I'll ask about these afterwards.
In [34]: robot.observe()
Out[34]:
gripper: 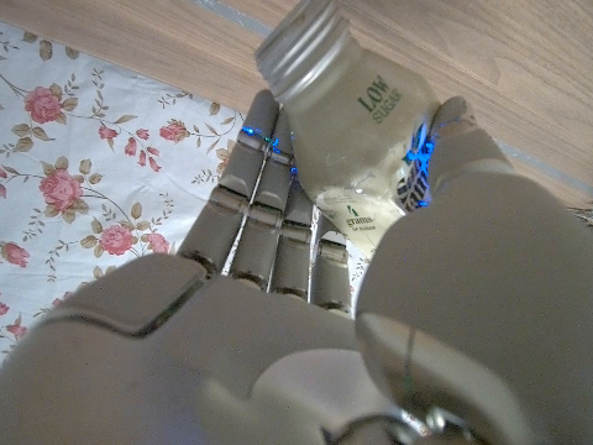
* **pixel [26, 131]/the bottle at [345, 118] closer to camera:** the bottle at [345, 118]
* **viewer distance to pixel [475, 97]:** 26 centimetres
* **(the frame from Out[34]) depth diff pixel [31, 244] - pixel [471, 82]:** 19 centimetres
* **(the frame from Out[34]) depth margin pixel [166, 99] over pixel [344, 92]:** 36 centimetres
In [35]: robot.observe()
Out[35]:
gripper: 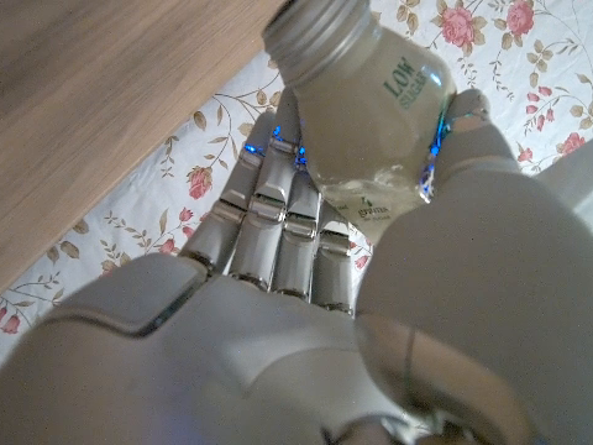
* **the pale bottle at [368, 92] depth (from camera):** 10 centimetres
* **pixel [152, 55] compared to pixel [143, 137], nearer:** pixel [152, 55]
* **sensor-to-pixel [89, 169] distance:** 30 centimetres
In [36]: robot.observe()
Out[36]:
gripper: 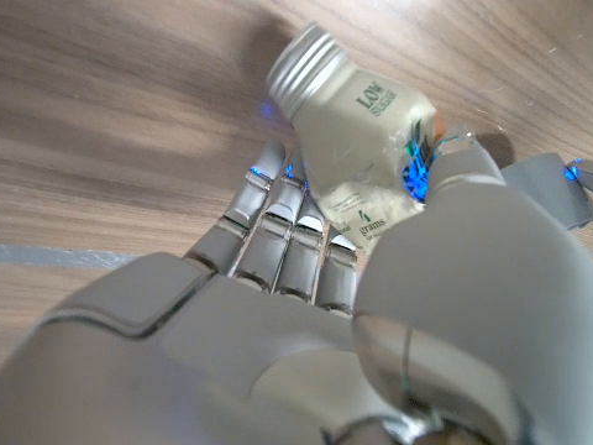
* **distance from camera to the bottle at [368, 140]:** 10 centimetres
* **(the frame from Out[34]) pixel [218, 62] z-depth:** 33 centimetres
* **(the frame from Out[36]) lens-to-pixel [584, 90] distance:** 23 centimetres
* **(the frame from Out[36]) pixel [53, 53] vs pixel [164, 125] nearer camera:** pixel [53, 53]
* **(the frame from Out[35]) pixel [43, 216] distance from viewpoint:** 30 centimetres
